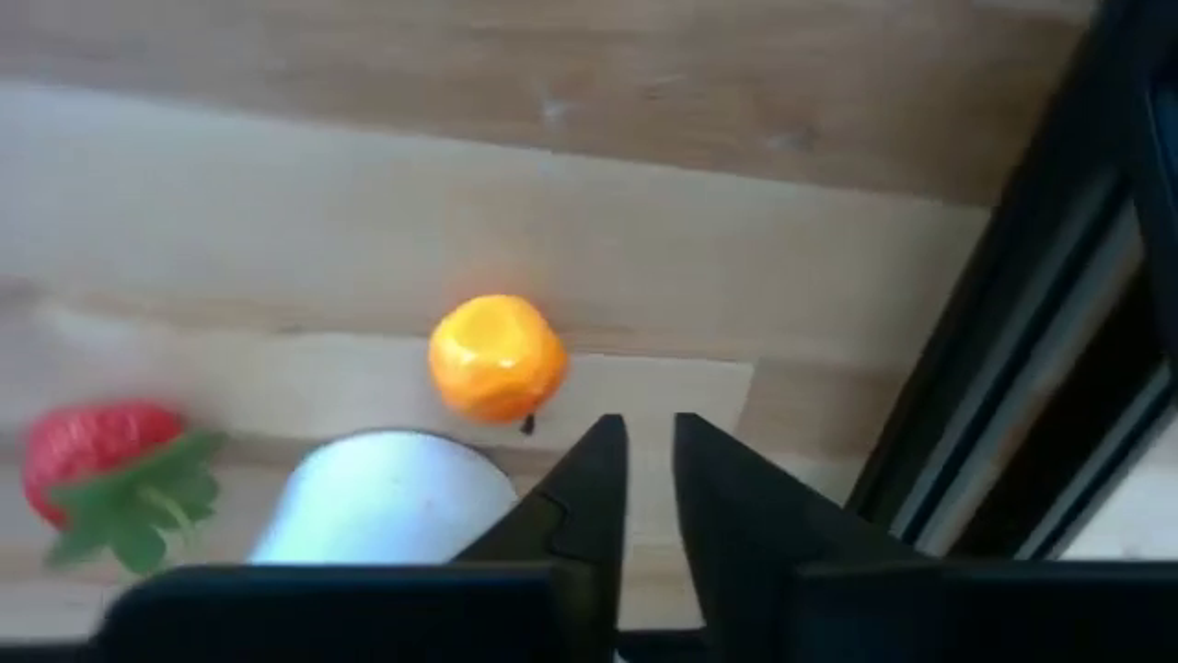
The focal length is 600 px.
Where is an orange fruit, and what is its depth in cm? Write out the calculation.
Pixel: (497, 356)
Edge pixels: (429, 360), (567, 360)
Span in pixels = 567 - 429 = 138 px
Actual span ~ 3.2 cm
Distance from the camera = focal length * actual span / span in pixels = 600 * 3.2 / 138 = 13.9 cm
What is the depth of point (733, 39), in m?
0.129
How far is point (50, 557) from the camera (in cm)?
19.0
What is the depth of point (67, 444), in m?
0.135
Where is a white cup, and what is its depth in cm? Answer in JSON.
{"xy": [385, 501], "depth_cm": 15.0}
